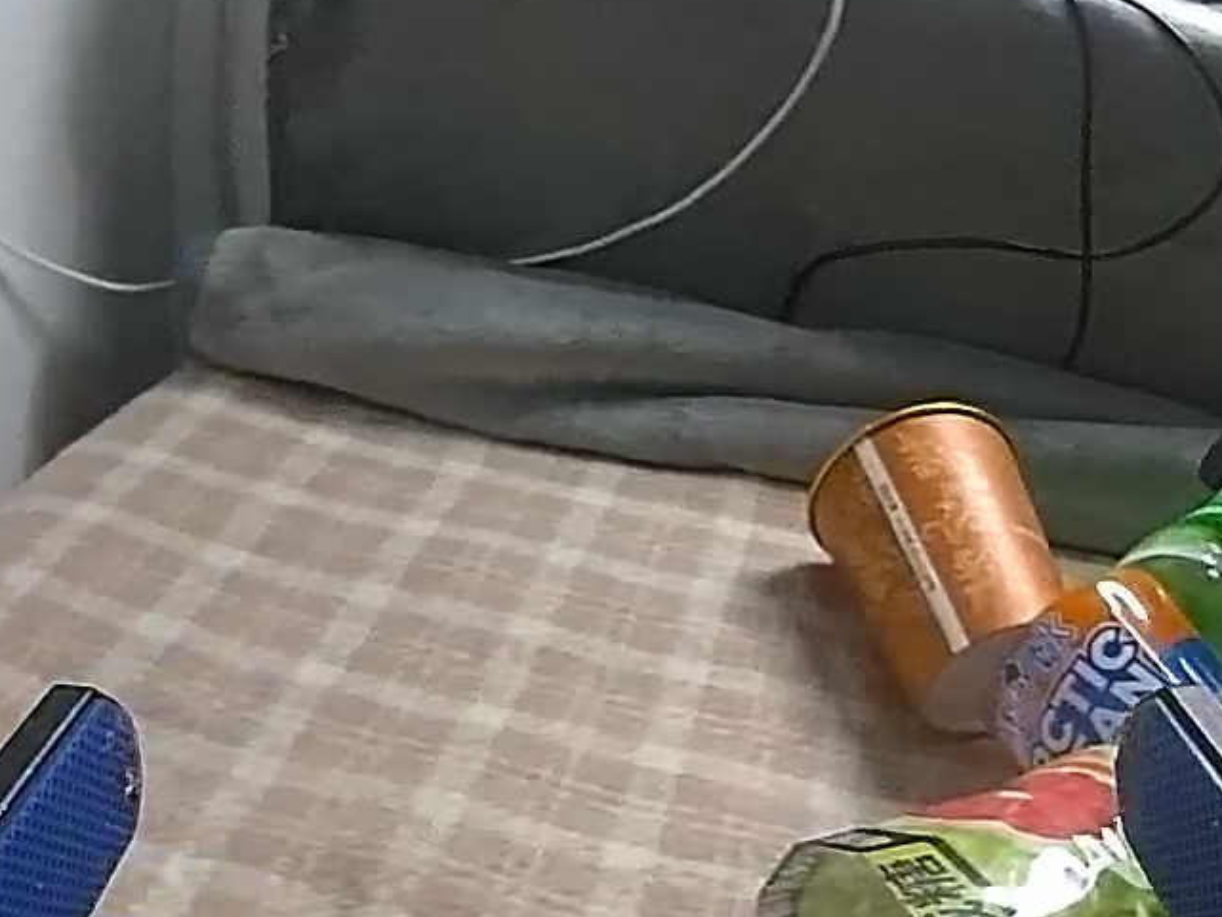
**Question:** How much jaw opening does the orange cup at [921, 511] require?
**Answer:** 6 centimetres.

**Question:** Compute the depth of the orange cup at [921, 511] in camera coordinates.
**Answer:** 33 centimetres.

